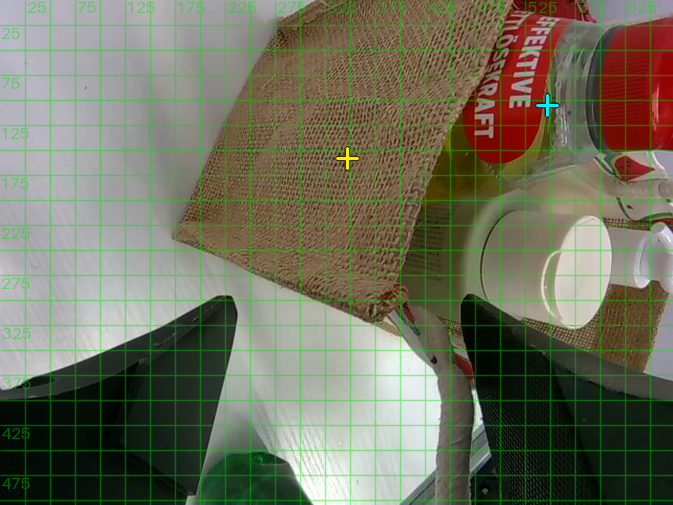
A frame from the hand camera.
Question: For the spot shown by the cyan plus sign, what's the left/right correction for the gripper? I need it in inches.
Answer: right 2.1

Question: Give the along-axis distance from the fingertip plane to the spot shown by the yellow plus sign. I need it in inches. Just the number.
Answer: 1.0

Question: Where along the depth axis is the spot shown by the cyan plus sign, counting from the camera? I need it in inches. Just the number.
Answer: 4.2

